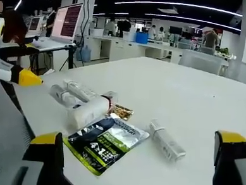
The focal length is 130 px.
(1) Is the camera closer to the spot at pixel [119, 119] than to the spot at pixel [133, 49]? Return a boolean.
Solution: True
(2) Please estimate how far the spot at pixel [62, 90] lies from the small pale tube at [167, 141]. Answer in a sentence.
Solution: The vector from the spot at pixel [62, 90] to the small pale tube at [167, 141] has a length of 33.7 centimeters.
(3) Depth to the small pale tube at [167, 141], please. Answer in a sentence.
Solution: The small pale tube at [167, 141] is at a depth of 24.0 centimeters.
